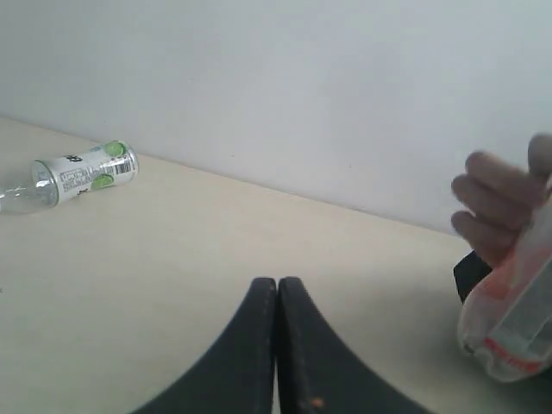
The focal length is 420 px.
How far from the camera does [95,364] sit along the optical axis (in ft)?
1.42

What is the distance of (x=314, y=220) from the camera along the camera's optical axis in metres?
0.75

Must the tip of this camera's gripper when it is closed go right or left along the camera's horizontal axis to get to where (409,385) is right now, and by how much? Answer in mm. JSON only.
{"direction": "right", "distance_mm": 155}

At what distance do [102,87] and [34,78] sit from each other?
129mm

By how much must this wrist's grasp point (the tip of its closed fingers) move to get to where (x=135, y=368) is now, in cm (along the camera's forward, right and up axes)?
(31.8, -14.1, -15.0)

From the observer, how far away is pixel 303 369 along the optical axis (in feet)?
0.24

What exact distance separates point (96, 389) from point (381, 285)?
403mm

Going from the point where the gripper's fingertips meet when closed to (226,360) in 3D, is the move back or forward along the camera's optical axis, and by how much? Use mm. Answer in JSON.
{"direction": "back", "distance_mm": 44}

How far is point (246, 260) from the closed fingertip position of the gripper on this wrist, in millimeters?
506

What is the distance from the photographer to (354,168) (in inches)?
30.80

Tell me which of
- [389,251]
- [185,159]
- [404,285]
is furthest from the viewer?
[185,159]

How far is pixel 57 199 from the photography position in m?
0.61

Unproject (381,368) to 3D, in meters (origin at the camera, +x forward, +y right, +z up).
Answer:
(0.505, 0.126, -0.210)

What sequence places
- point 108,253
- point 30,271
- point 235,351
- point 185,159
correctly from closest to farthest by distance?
point 235,351, point 30,271, point 108,253, point 185,159

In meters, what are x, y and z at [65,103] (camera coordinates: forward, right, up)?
(0.809, -0.395, 0.164)

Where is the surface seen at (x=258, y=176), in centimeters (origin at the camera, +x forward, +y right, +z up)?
(82.6, -3.1, 2.8)

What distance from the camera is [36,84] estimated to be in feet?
2.61

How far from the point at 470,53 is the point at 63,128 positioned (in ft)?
2.42

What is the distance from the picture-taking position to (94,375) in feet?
1.39

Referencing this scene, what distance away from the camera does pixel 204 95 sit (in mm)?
753

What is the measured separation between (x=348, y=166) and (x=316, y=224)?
0.13 meters

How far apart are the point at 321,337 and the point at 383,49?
64.9cm

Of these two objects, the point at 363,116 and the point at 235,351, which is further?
the point at 363,116

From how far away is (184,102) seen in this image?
767mm

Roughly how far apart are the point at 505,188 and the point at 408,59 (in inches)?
16.83

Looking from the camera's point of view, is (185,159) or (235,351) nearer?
(235,351)

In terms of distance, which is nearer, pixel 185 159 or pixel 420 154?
pixel 420 154
